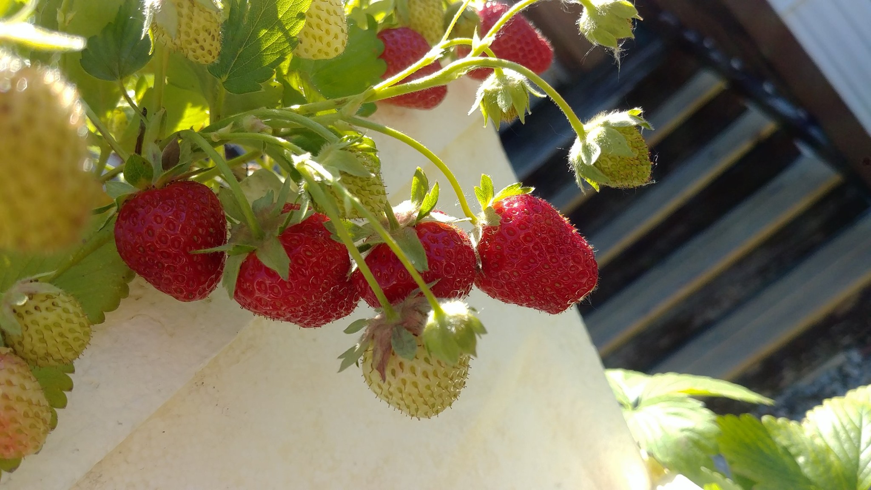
How far does the camera sit from the green unripe strawberry near [416, 382]? A rough figure will do. Write numbers in words.
Twenty-two centimetres
If I'm looking through this camera, how far away is the green stalk near [482, 63]? A rough figure will do. Write numbers in words.
Twenty-three centimetres
Is the red ripe strawberry near [305, 281] or the green serrated leaf near [700, 388] the nearer one?
The red ripe strawberry
Let's figure out how wide the red ripe strawberry near [305, 281] is. A rough figure will do. Write numbers in words.
Three centimetres
